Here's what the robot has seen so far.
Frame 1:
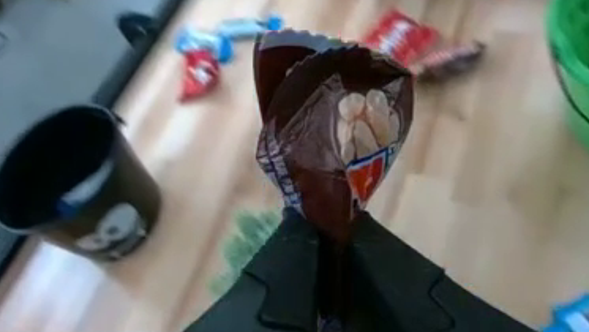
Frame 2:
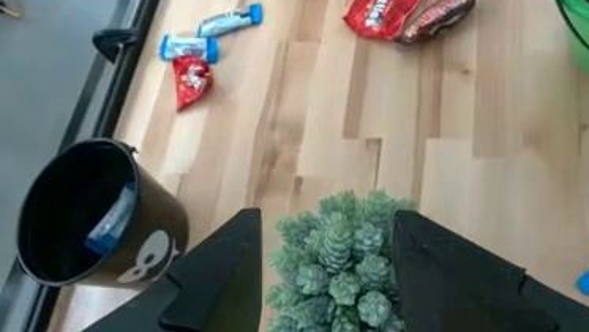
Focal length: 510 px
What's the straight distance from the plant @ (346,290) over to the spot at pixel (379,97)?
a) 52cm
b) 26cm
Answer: b
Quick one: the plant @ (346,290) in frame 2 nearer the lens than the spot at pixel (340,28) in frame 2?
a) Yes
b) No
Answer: a
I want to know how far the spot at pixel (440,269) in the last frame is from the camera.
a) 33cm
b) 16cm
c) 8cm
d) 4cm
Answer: c
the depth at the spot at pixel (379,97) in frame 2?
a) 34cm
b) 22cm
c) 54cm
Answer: c
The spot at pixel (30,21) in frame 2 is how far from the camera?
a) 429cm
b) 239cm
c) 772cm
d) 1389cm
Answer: b
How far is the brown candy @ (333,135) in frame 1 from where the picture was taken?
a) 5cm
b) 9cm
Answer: b
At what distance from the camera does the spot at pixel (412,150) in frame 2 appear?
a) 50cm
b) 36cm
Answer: a
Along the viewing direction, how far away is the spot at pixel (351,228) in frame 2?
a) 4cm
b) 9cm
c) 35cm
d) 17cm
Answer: c
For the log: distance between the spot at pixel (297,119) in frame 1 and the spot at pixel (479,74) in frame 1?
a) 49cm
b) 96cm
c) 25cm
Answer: a
